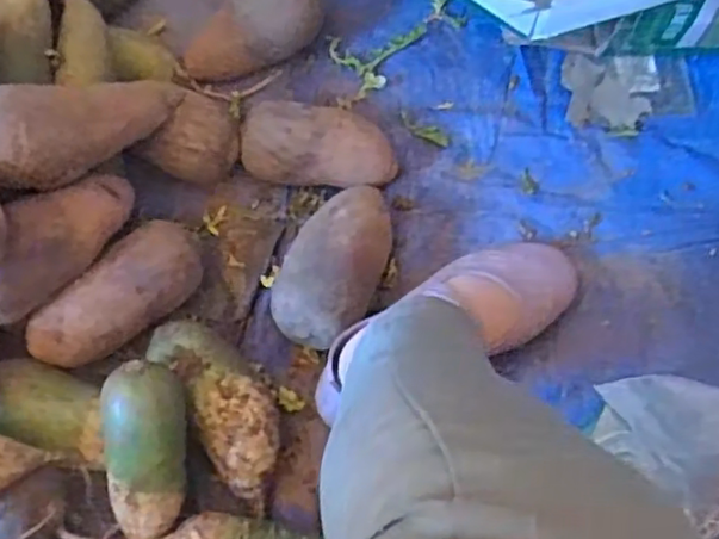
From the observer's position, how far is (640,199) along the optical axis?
2.251ft

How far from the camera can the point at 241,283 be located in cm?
67.1

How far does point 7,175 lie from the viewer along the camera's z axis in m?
0.546

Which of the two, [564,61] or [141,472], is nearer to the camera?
[141,472]

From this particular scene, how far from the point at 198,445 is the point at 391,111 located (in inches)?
13.29

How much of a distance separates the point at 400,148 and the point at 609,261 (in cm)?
20.5

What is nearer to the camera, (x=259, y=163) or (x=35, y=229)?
(x=35, y=229)

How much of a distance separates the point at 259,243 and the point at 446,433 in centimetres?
43.8

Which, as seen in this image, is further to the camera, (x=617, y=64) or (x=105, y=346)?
(x=617, y=64)

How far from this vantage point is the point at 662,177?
69.1 cm

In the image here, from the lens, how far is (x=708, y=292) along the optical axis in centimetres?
66.3

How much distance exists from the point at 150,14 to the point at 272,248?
0.862ft

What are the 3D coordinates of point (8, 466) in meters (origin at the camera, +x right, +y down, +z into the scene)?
(-0.242, 0.136, 0.536)

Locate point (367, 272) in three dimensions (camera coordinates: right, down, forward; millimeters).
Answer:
(6, 2, 619)

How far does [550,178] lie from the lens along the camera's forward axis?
0.690 meters

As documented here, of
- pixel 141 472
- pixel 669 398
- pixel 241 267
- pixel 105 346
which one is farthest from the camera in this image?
pixel 241 267

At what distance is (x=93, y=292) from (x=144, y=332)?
0.182ft

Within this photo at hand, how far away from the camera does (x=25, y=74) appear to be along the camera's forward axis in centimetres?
60.9

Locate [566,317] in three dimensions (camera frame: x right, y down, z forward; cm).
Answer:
(17.0, 4.0, 65.2)

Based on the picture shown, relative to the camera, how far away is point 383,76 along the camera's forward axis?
2.335ft

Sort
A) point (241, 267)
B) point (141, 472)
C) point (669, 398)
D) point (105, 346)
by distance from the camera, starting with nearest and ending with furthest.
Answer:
point (669, 398)
point (141, 472)
point (105, 346)
point (241, 267)

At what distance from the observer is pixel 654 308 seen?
659 mm

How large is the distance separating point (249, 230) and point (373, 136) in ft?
0.443
